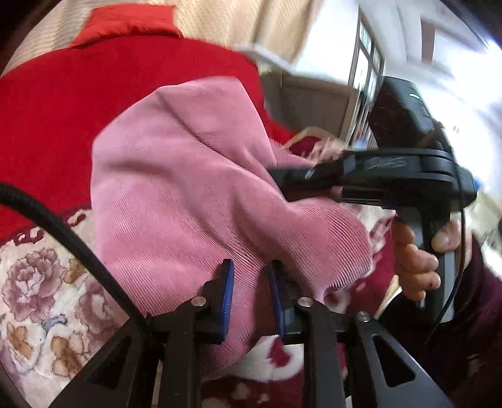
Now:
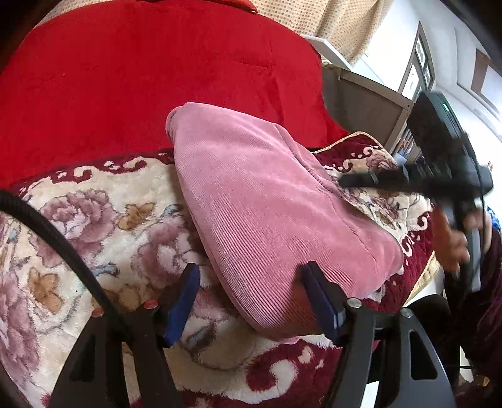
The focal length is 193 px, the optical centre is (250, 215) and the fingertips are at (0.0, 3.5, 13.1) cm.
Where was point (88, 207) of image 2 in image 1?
[42, 265]
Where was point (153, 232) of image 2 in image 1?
[89, 283]
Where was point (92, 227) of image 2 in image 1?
[46, 283]
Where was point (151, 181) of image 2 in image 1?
[88, 234]
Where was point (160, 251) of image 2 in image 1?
[93, 300]
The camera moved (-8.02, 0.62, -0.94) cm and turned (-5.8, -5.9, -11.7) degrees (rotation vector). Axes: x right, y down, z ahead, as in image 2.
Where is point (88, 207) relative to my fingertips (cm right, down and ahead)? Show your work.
Same point in image 1: (42, 265)
Lens distortion: too large to triangulate
Depth by eye ≈ 18.9 cm
Right of the camera ≈ -21.7 cm
Down from the camera ≈ -1.1 cm
Offset = (right, down, depth) - fingertips = (-21.7, -1.1, 18.9) - (0.0, 3.5, 13.1) = (-21.7, -4.6, 5.8) cm
Between the fingers? no
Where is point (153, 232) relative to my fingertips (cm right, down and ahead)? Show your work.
Same point in image 1: (89, 283)
Lens distortion: too large to triangulate
Depth by eye ≈ 19.6 cm
Right of the camera ≈ -10.9 cm
Down from the camera ≈ 1.9 cm
Offset = (right, down, depth) - fingertips = (-10.9, 1.9, 19.6) - (0.0, 3.5, 13.1) = (-10.9, -1.6, 6.5) cm
Between the fingers? no
